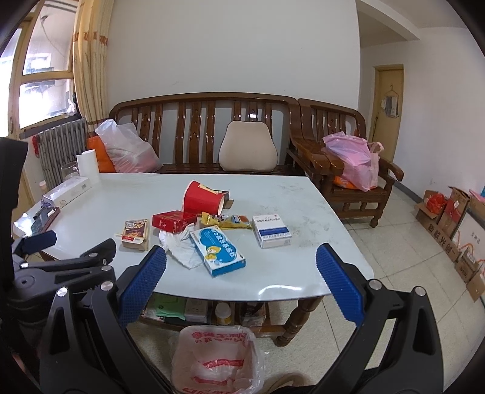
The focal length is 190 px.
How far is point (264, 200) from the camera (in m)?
0.51
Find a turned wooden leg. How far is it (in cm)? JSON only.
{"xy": [307, 305], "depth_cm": 38.2}
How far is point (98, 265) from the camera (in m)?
0.10
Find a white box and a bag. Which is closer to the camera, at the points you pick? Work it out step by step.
White box: pixel (272, 233), depth ≈ 35.4 cm
Bag: pixel (130, 155), depth ≈ 101.8 cm
Depths: 35.4 < 101.8
Closer: white box
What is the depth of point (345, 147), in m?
1.04
